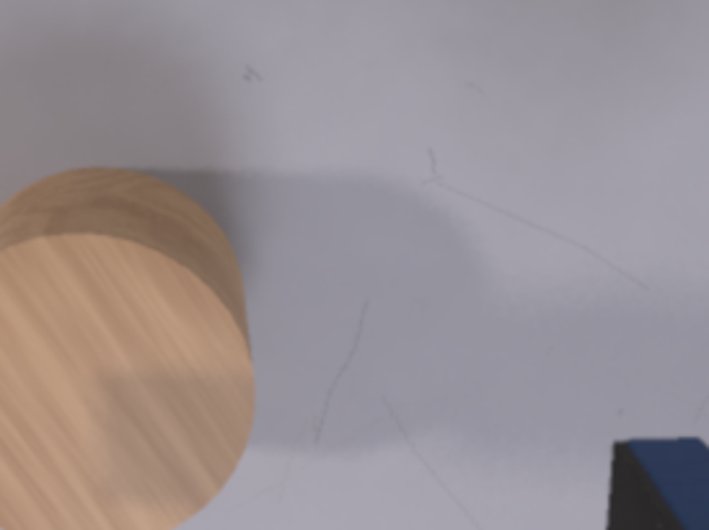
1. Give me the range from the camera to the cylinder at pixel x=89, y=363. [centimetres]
13.7
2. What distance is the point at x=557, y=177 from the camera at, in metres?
0.170
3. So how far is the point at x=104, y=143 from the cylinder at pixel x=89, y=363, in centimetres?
3.7
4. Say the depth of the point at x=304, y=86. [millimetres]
162
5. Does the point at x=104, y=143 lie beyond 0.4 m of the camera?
No.
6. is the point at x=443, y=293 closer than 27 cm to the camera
Yes.
